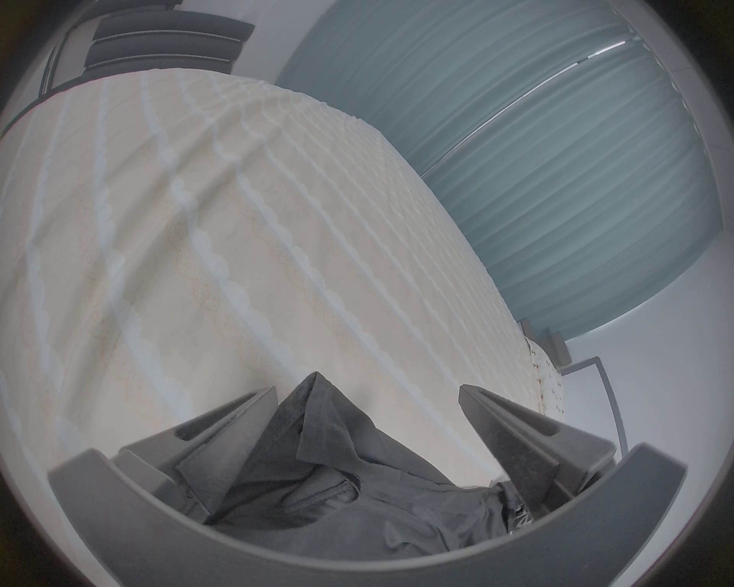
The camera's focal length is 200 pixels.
Q1. Please report the distance between the lens and pixel (241, 385).
A. 113 mm
B. 167 mm
C. 76 mm
D. 246 mm
A1. A

Q2. Please report the distance between the lens and pixel (484, 239).
A. 2572 mm
B. 1196 mm
A2. B

Q3. Please report the distance between the lens and pixel (495, 153).
A. 626 mm
B. 1320 mm
C. 909 mm
A3. C

Q4. Please report the distance between the lens and pixel (331, 338).
A. 89 mm
B. 179 mm
A4. B

